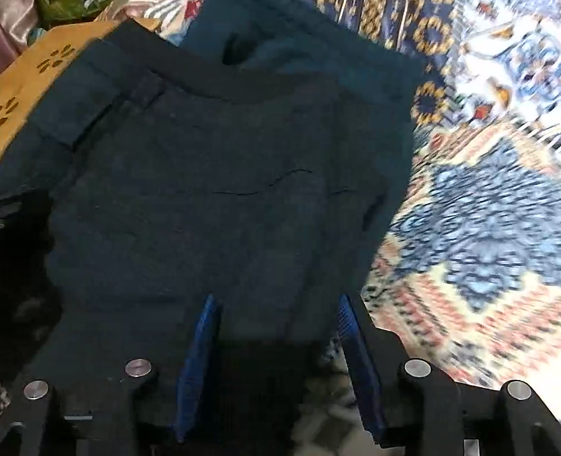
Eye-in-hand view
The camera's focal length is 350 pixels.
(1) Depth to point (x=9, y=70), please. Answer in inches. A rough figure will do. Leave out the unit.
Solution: 18
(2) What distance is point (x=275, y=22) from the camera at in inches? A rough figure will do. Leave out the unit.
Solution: 8
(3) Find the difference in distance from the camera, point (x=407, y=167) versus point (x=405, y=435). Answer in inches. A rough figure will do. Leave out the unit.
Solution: 6
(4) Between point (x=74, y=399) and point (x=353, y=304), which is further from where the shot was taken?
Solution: point (x=353, y=304)
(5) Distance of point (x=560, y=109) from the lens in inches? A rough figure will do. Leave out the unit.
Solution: 9
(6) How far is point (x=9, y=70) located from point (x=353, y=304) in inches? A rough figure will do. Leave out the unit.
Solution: 28
